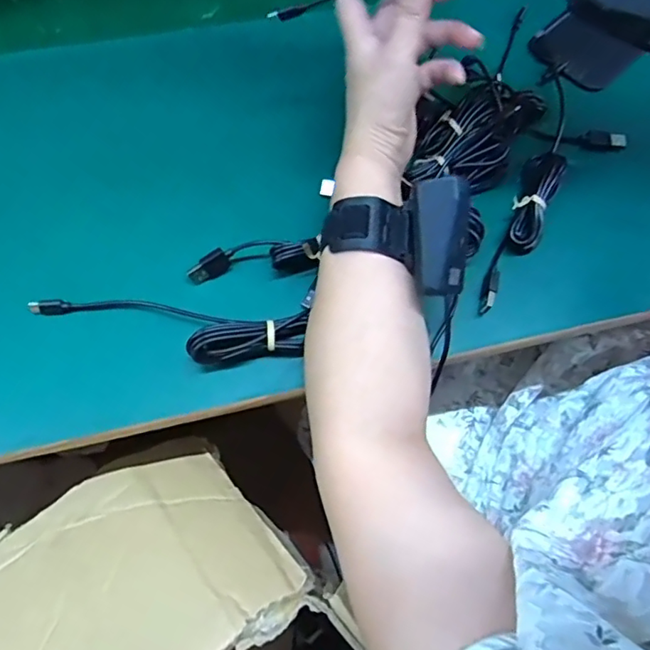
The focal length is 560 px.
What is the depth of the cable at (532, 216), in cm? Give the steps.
Endpoints: (626, 135), (477, 311)
Real size: about 17.9 cm
Apparent size = sqrt((626 - 477)^2 + (311 - 135)^2) = 231 px
Distance from the camera = focal length * real size / apparent size = 560 * 17.9 / 231 = 43.4 cm
